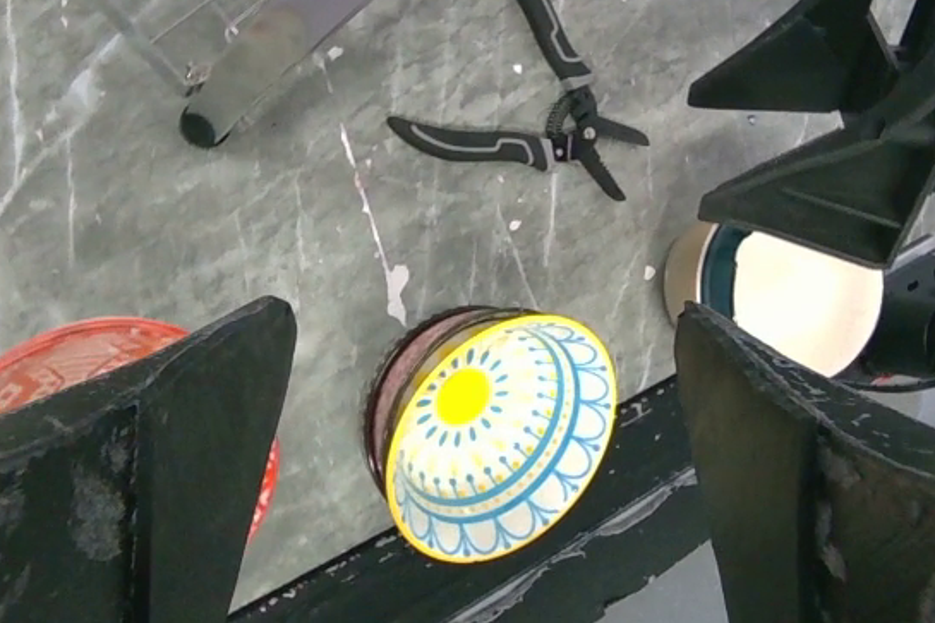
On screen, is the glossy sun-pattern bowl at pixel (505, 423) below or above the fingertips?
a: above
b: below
b: below
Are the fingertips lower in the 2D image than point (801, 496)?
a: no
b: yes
a: no
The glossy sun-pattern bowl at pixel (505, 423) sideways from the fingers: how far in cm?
right 0.2 centimeters
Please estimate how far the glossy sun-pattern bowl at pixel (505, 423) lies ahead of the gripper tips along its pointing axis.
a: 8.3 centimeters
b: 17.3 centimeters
a: 8.3 centimeters
